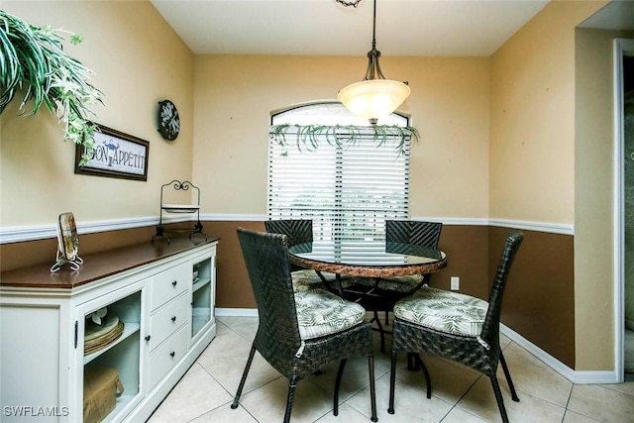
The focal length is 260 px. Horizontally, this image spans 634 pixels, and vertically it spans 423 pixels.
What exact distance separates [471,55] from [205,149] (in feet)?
9.69

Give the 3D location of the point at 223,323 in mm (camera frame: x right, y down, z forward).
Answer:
(-924, 1105, 2553)

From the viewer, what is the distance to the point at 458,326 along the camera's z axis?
1.33 meters

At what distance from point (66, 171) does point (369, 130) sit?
2428mm

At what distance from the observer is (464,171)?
2.73 metres

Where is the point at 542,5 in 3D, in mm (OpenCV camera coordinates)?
(1744, -1595, 2002)

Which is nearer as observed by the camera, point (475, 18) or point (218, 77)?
point (475, 18)

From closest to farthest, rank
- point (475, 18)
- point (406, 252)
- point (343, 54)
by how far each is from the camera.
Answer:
point (406, 252)
point (475, 18)
point (343, 54)

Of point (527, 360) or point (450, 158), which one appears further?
point (450, 158)

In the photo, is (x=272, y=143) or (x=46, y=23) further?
(x=272, y=143)

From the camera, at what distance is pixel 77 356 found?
98 cm

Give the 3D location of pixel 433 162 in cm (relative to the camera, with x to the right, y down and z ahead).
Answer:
(123, -51, 274)

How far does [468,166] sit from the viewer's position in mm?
2727

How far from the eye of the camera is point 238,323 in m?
2.56

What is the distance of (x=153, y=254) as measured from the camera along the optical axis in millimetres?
1517

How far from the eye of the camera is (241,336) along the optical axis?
90.7 inches

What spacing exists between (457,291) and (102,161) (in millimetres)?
3220

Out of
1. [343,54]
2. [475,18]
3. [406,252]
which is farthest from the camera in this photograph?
[343,54]

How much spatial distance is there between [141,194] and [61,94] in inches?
41.9

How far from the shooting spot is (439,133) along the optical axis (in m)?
2.74

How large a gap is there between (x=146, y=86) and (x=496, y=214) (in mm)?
3325

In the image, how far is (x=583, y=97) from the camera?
1.77 metres

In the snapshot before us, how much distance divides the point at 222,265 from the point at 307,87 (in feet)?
6.88
